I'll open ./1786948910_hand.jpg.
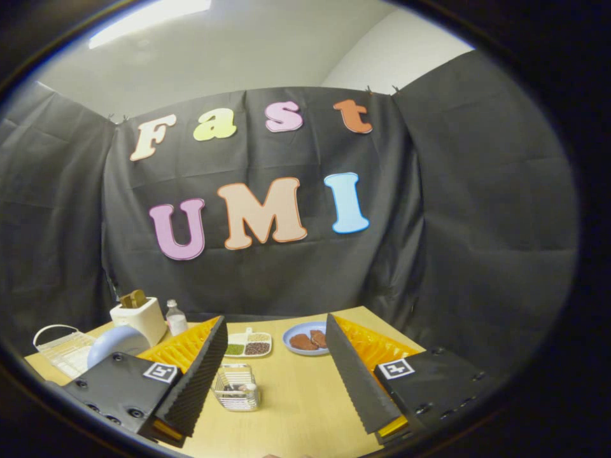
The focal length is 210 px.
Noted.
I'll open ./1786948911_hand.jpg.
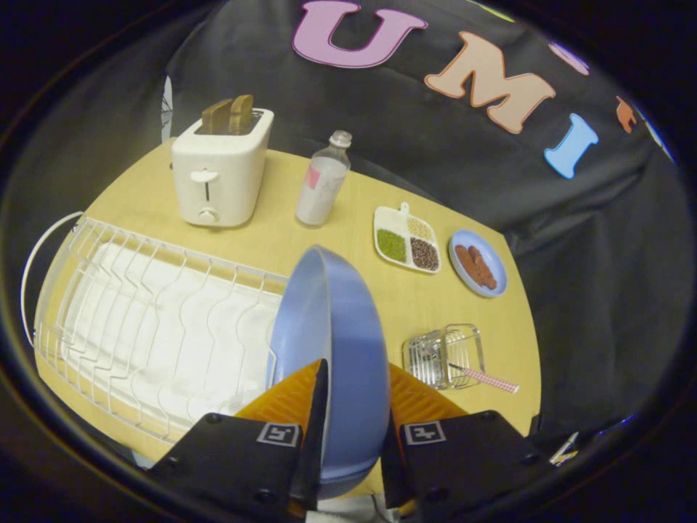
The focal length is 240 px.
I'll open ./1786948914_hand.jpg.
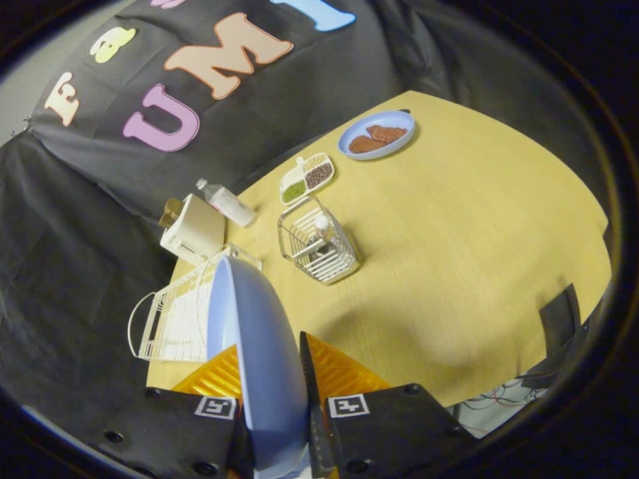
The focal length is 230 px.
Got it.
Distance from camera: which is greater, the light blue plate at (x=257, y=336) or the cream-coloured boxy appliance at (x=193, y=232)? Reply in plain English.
Looks like the cream-coloured boxy appliance.

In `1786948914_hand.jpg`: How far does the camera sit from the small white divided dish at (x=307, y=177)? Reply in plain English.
Maybe 55.7 cm.

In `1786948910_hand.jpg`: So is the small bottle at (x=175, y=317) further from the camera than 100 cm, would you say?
No.

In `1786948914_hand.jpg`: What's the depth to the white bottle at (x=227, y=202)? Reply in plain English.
About 54.6 cm.

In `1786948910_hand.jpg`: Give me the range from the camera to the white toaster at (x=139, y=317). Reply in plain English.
It's about 41.2 cm away.

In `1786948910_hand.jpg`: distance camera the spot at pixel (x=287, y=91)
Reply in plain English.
Its depth is about 93.2 cm.

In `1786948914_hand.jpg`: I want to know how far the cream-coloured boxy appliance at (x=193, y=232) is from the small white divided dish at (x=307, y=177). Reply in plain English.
Around 34.3 cm.

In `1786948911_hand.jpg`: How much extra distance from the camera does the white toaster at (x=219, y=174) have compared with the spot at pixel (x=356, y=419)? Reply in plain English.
About 19.2 cm further away.

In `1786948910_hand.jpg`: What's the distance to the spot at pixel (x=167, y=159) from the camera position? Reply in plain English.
It's roughly 83.6 cm from the lens.

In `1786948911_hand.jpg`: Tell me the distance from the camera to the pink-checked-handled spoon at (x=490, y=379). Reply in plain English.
I'd say 22.5 cm.

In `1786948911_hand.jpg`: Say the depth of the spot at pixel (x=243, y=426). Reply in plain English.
Maybe 6.0 cm.

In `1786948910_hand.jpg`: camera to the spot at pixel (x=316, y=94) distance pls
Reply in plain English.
92.1 cm from the camera.

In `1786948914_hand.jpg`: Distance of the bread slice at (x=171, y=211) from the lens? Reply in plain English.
Approximately 58.4 cm.

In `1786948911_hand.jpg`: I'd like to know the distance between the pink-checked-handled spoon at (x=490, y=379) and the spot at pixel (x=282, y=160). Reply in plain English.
About 63.8 cm, straight-line.

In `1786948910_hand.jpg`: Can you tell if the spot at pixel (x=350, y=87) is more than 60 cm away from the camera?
Yes.

